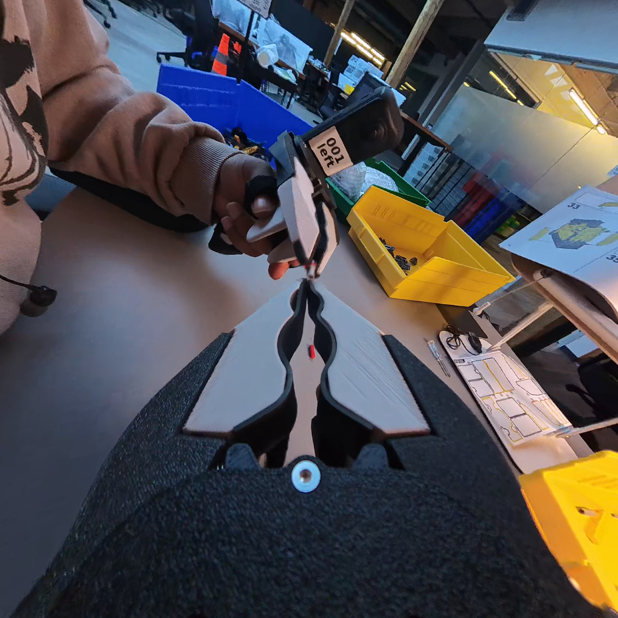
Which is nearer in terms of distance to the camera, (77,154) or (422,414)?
(422,414)

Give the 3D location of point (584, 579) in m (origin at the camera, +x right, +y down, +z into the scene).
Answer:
(0.213, 0.210, 0.201)

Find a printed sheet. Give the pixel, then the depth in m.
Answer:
(508,397), 0.381 m

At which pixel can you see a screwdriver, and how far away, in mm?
(438, 358), 388 mm

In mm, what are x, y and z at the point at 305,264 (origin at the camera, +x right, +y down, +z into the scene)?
(-2, -27, 156)

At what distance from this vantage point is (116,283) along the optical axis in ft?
0.77

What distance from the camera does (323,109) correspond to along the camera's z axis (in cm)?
331.8

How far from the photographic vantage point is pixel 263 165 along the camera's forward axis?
0.765 feet

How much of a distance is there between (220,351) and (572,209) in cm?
48.2

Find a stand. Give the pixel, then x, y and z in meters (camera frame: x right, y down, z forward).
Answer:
(545, 274), at (0.305, -0.044, 0.335)

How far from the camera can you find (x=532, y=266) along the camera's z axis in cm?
35.4

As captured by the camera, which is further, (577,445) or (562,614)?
(577,445)

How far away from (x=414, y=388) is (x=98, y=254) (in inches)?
11.62

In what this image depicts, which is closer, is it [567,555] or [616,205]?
[567,555]

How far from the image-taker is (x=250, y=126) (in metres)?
0.64

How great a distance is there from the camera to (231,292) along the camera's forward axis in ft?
0.95

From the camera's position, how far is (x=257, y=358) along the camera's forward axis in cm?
8.5

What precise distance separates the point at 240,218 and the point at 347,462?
0.761 ft

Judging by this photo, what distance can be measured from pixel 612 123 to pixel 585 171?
25.02 inches

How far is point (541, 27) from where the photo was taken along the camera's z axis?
3.77 meters
